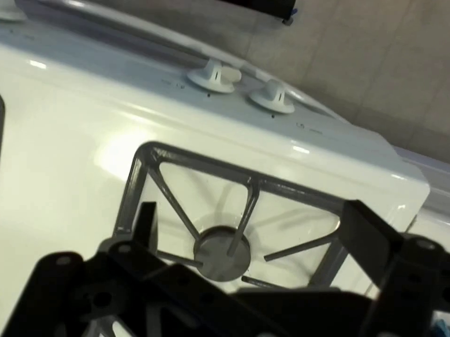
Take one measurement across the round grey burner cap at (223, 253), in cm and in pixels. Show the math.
True size ≈ 6.6 cm
Edges: (194, 253), (250, 253)
Size in pixels = 250 - 194 = 56 px
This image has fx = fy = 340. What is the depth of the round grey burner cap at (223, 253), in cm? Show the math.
Depth = focal length * true size / size in pixels = 340 * 6.6 / 56 = 40.1 cm
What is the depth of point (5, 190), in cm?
39.4
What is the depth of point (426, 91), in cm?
123.7
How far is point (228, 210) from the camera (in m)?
0.407
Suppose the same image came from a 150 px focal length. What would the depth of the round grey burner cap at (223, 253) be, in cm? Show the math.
Depth = focal length * true size / size in pixels = 150 * 6.6 / 56 = 17.7 cm
